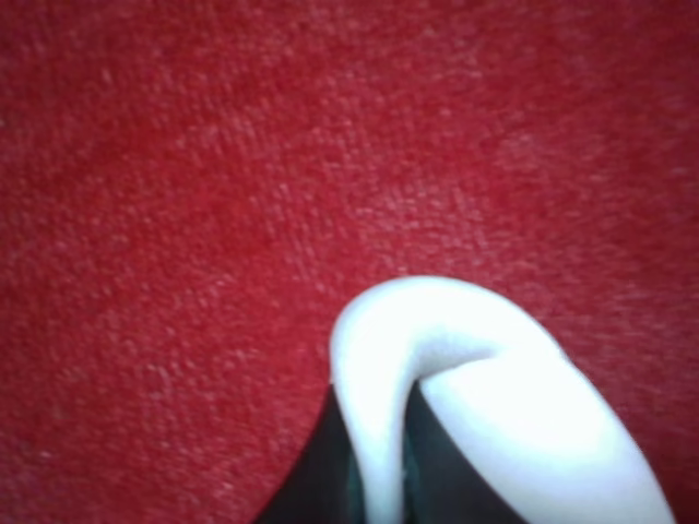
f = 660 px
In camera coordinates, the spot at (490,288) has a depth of 12.7cm.
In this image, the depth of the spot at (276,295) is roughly 12.7cm.
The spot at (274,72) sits 12.5cm from the camera.
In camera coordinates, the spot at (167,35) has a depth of 12.5cm.
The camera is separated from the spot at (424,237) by 12.6cm.
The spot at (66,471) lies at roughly 12.8cm from the camera.
